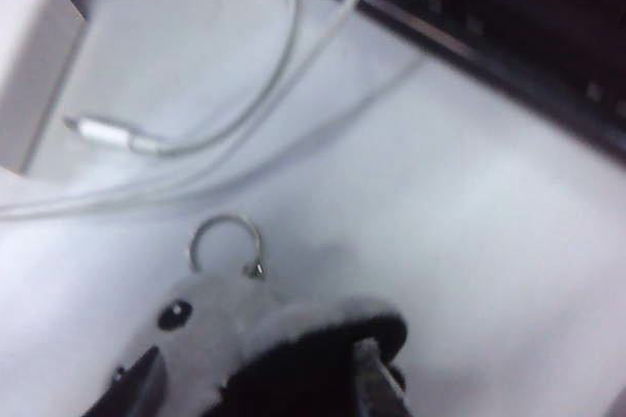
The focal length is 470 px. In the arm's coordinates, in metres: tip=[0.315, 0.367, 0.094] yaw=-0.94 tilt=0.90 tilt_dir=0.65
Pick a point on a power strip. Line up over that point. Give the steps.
Power strip: pixel (25, 25)
Spot straight below the gripper: (257, 350)
Error right in the image: about -0.086 m
Error up in the image: about 0.099 m
Image right, in the arm's axes = (cos(yaw), sin(yaw)) = (cos(-0.94), sin(-0.94)) = (0.590, -0.808)
Image up, in the arm's axes = (-sin(yaw), cos(yaw)) = (0.808, 0.590)
Move = error right * image right + error up * image up = -0.086 * (0.590, -0.808) + 0.099 * (0.808, 0.590) = (0.029, 0.128) m
Goal = tip + move = (0.315, 0.367) + (0.029, 0.128) = (0.344, 0.495) m
Distance to move = sqrt(0.029^2 + 0.128^2) = 0.131 m
Lined up before the move (within 0.02 m)? 0.131 >= 0.02, so no
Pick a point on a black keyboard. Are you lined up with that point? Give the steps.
Black keyboard: pixel (519, 1)
Spot straight below the gripper: (257, 350)
Error right in the image: about 0.075 m
Error up in the image: about 0.105 m
Image right, in the arm's axes = (cos(yaw), sin(yaw)) = (cos(-0.94), sin(-0.94)) = (0.590, -0.808)
Image up, in the arm's axes = (-sin(yaw), cos(yaw)) = (0.808, 0.590)
Move = error right * image right + error up * image up = 0.075 * (0.590, -0.808) + 0.105 * (0.808, 0.590) = (0.129, 0.001) m
Goal = tip + move = (0.315, 0.367) + (0.129, 0.001) = (0.444, 0.368) m
Distance to move = sqrt(0.129^2 + 0.001^2) = 0.129 m
Lined up (within 0.02 m)? 0.129 >= 0.02, so no
